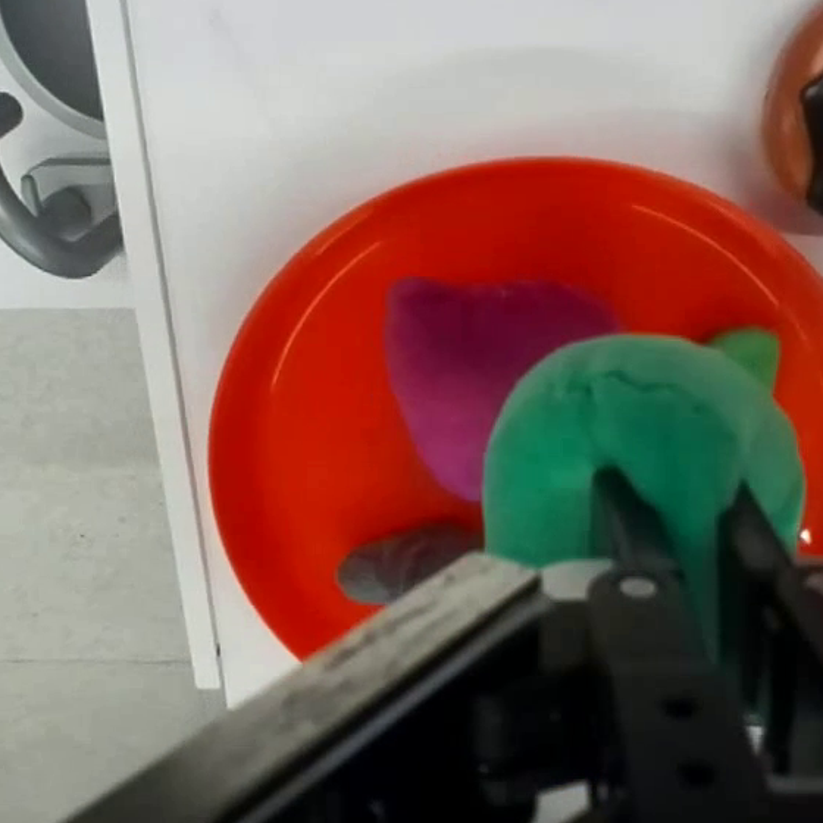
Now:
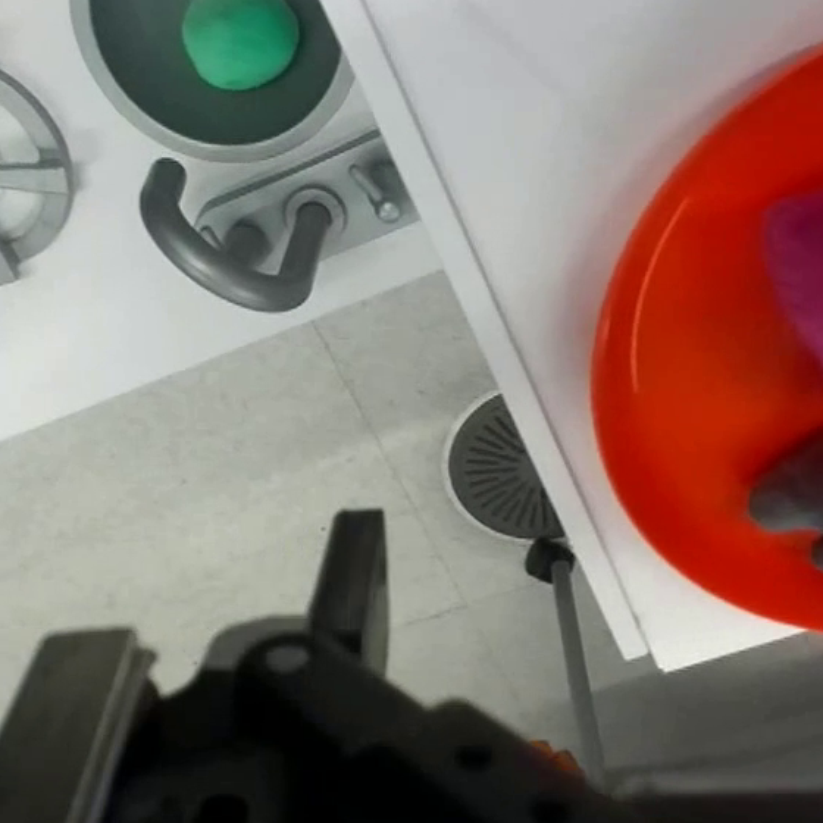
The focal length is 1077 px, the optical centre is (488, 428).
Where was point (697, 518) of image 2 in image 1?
[289, 561]
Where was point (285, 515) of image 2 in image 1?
[49, 509]
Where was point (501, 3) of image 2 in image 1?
[239, 20]
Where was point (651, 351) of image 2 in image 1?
[289, 387]
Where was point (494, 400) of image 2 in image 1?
hidden
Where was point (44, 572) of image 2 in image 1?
out of view
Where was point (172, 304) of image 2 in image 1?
out of view
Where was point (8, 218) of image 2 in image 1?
out of view
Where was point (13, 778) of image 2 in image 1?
on the gripper
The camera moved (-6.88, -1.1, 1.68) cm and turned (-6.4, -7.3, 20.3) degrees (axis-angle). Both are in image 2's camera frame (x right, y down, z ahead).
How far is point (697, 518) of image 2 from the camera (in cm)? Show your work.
Match in image 1: (289, 561)
Lens distortion: small
Corrected for the turn = (289, 561) rotated by (6.4, 7.3, -20.3) degrees = (463, 477)
Disparity in x = 463 - 697 = -234 px
Pixels from centre = 463 - 488 = -25 px
Depth = (focal length · move right - pixels from centre · move ahead) / disparity = (1077 · (-6.88) - (-25) · 1.68) / (-234) = (-7409.76 - (-42)) / (-234) = -7367.76 / (-234) = 31.5 cm
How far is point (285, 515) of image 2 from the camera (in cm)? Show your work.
Match in image 1: (49, 509)
Lens distortion: small
Corrected for the turn = (49, 509) rotated by (6.4, 7.3, -20.3) degrees = (234, 507)
Disparity in x = 234 - 285 = -51 px
Pixels from centre = 234 - 488 = -254 px
Depth = (focal length · move right - pixels from centre · move ahead) / disparity = (1077 · (-6.88) - (-254) · 1.68) / (-51) = (-7409.76 - (-426.72)) / (-51) = -6983.04 / (-51) = 136.9 cm
